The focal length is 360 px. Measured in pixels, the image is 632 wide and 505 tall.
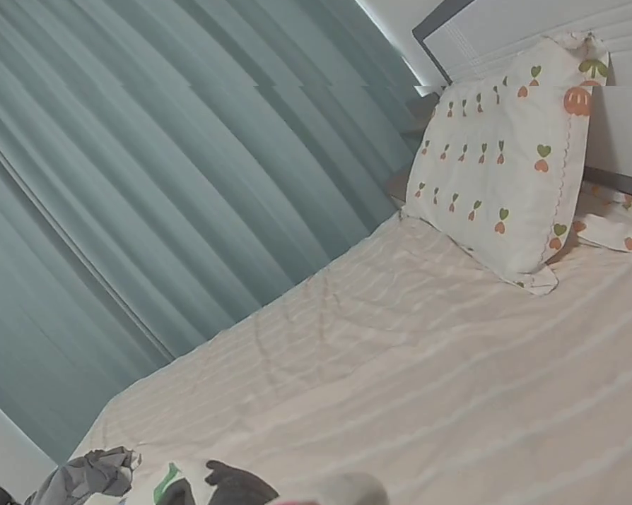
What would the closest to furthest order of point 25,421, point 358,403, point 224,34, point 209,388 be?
point 358,403, point 209,388, point 224,34, point 25,421

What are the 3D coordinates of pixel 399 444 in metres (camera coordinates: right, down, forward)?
(0.130, 0.263, 0.489)

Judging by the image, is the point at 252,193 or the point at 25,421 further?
the point at 25,421

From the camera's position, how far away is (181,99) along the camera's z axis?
1.428 metres

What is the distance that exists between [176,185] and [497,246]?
1.302 metres

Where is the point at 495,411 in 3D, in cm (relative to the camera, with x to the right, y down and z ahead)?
(23.7, 19.0, 44.0)

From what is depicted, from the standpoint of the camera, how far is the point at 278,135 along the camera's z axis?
4.942 ft

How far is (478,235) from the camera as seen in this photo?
72.3 cm

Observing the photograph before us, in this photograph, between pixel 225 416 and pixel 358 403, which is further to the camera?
pixel 225 416

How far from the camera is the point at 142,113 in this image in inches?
56.18

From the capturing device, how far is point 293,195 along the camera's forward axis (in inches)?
62.17

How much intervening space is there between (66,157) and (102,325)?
0.914m

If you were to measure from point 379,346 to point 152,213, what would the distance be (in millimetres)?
1253

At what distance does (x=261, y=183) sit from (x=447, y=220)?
0.886 m

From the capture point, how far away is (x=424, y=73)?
1.308 meters

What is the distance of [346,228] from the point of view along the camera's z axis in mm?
1632

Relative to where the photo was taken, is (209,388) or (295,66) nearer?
(209,388)

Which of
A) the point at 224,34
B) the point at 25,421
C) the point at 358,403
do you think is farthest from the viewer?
the point at 25,421

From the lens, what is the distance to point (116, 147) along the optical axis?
1454mm

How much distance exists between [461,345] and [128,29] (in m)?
1.667

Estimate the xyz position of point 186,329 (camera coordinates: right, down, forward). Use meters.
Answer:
(-0.636, 0.388, 1.731)

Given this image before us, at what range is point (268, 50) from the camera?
1408 mm

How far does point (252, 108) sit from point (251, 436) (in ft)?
4.114
